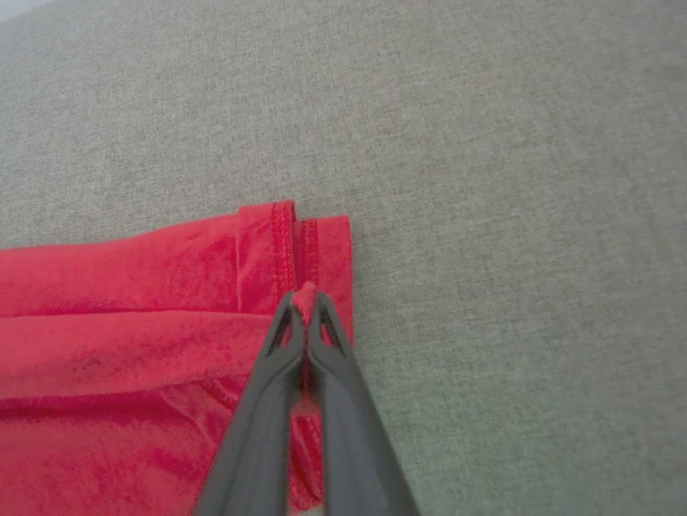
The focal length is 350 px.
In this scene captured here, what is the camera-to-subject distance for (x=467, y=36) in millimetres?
171

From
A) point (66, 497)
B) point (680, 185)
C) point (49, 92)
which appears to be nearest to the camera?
point (66, 497)

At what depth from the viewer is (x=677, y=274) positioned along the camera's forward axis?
130 mm

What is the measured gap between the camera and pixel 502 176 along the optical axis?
0.474 feet

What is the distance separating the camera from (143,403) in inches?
4.96

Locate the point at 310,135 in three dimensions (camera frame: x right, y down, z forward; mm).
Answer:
(-15, -54, 157)

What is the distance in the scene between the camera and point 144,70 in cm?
18.6

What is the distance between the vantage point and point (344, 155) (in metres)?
0.152

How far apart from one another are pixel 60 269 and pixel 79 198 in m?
0.039

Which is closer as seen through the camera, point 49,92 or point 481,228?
point 481,228

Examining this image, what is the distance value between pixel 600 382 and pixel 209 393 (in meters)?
0.133

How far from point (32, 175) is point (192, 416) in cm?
15.4

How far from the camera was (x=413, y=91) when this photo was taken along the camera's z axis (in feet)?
0.528

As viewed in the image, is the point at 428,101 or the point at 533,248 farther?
the point at 428,101

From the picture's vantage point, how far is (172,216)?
149mm

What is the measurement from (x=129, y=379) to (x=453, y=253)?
5.15 inches

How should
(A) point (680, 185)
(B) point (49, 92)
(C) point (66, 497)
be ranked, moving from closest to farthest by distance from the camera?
(C) point (66, 497)
(A) point (680, 185)
(B) point (49, 92)

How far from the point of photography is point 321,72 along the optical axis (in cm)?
17.0

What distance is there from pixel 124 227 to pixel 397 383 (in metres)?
0.133

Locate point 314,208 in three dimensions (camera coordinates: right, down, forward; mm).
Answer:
(-12, -20, 145)

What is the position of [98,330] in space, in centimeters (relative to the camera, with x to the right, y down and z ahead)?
(-9.6, 2.9, 12.8)

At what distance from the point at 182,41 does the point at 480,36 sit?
0.159m

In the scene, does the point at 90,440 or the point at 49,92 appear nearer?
the point at 90,440
